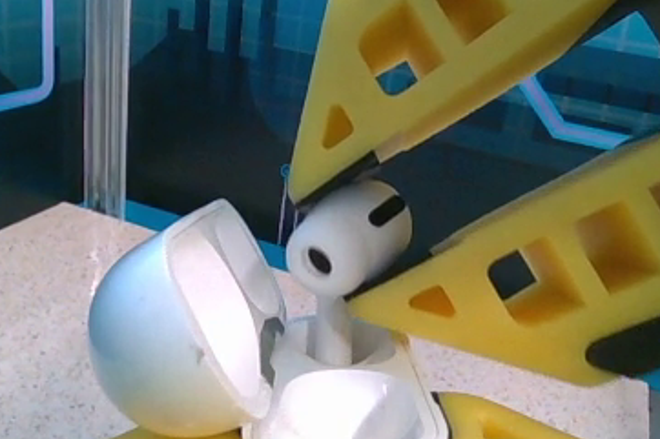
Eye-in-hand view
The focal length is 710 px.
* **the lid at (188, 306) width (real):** 2.1 centimetres
